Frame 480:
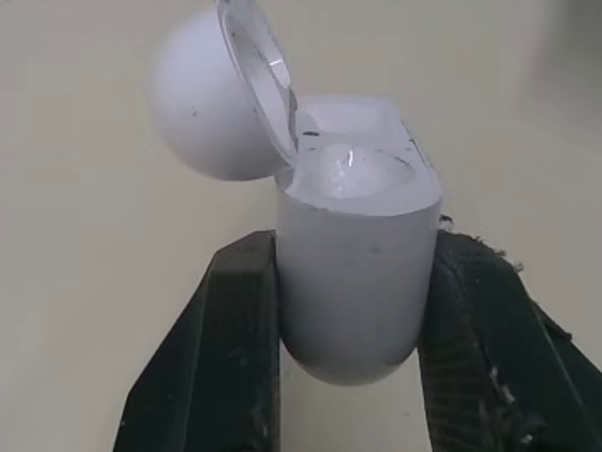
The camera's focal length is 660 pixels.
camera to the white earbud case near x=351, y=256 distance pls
0.075 m
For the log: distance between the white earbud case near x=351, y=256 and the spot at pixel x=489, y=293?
0.016 m
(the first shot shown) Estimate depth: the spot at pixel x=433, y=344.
0.082 m
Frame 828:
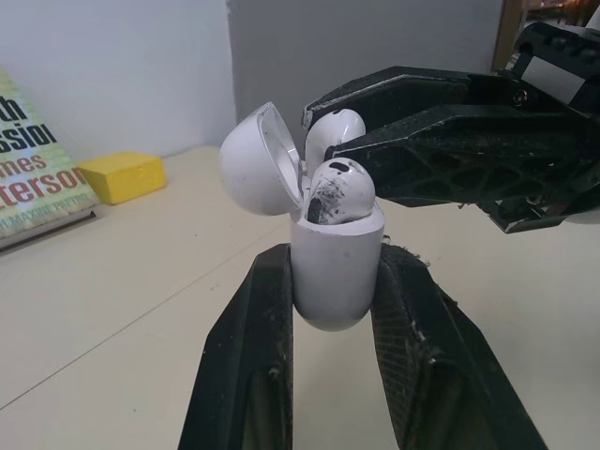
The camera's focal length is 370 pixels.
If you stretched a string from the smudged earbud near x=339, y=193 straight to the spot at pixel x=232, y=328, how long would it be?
0.032 m
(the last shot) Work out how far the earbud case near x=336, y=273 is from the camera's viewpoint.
0.075 m
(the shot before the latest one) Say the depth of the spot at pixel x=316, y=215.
0.074 m
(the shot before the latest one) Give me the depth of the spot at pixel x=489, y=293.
0.074 m
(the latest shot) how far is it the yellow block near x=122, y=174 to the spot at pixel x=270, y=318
0.535 m
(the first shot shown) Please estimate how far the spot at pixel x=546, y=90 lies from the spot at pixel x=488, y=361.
0.222 m
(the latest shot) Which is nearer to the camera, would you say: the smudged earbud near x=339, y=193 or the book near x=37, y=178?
the smudged earbud
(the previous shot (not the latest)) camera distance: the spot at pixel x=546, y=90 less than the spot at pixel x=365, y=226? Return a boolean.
false
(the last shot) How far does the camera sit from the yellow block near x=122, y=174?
0.528 m
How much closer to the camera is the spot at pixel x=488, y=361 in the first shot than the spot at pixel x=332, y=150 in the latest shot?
0.026 m
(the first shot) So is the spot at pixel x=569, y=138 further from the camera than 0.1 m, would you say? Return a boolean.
true
